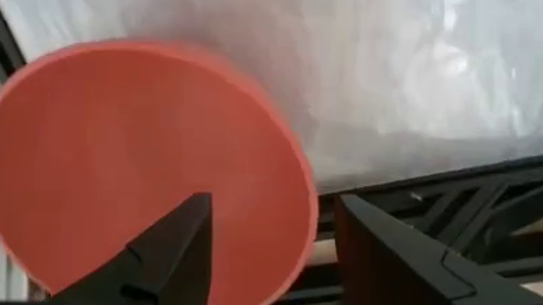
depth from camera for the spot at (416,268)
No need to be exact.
The spot at (416,268) sits about 71 mm away.
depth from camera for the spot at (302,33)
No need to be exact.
The spot at (302,33) sits about 239 mm away.
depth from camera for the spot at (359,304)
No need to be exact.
The spot at (359,304) sits about 92 mm away.
